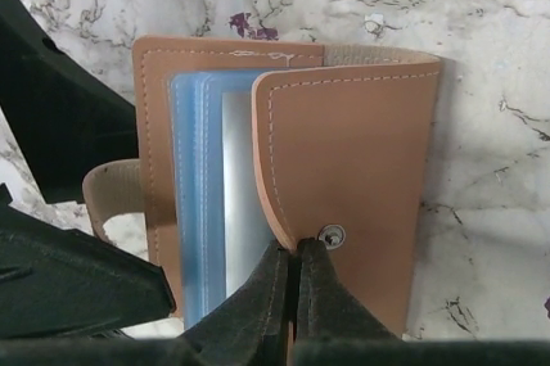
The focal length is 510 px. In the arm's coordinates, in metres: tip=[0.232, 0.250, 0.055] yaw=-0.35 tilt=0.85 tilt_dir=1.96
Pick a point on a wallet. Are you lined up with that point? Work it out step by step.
Wallet: pixel (342, 112)
Where the gripper would land if lowered vertically: (381, 213)
Error right in the picture: about 0.014 m (measured in the arm's xy plane; from this camera angle, the point appears left of the landing spot)
Error up in the picture: about 0.042 m
Picture right, in the arm's axes = (cos(yaw), sin(yaw)) = (cos(-0.35), sin(-0.35)) = (0.939, -0.343)
Picture up, in the arm's axes = (-sin(yaw), cos(yaw)) = (0.343, 0.939)
Move = error right * picture right + error up * picture up = 0.014 * (0.939, -0.343) + 0.042 * (0.343, 0.939) = (0.028, 0.035) m
Goal = tip + move = (0.232, 0.250) + (0.028, 0.035) = (0.260, 0.285) m
Length of the move = sqrt(0.028^2 + 0.035^2) = 0.045 m
Lined up (within 0.02 m)? 0.045 >= 0.02, so no
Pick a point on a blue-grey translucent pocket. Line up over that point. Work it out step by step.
Blue-grey translucent pocket: pixel (222, 225)
Where the gripper would land if lowered vertically: (381, 213)
Error right in the picture: about -0.013 m
Error up in the picture: about 0.011 m (measured in the arm's xy plane; from this camera angle, the point appears below the landing spot)
Picture right, in the arm's axes = (cos(yaw), sin(yaw)) = (cos(-0.35), sin(-0.35)) = (0.939, -0.343)
Picture up, in the arm's axes = (-sin(yaw), cos(yaw)) = (0.343, 0.939)
Move = error right * picture right + error up * picture up = -0.013 * (0.939, -0.343) + 0.011 * (0.343, 0.939) = (-0.008, 0.015) m
Goal = tip + move = (0.232, 0.250) + (-0.008, 0.015) = (0.224, 0.265) m
Length of the move = sqrt((-0.008)^2 + 0.015^2) = 0.017 m
Lined up already (within 0.02 m)? 0.017 < 0.02, so yes
